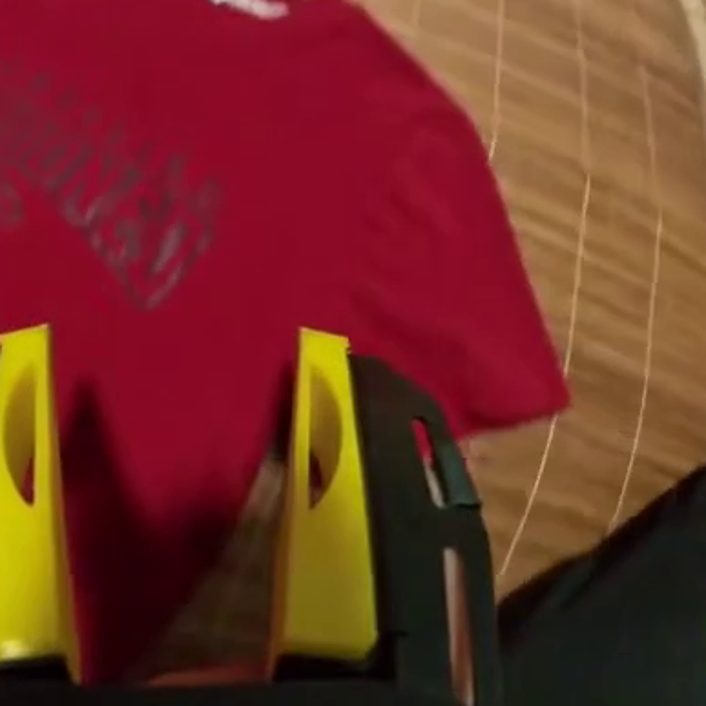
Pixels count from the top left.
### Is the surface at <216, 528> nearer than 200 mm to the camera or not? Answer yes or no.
No.

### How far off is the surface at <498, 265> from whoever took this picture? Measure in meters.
About 0.335 m.

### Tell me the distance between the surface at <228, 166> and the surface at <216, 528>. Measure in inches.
Best guess: 8.5 in.

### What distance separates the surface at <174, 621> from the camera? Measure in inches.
About 9.7 in from the camera.

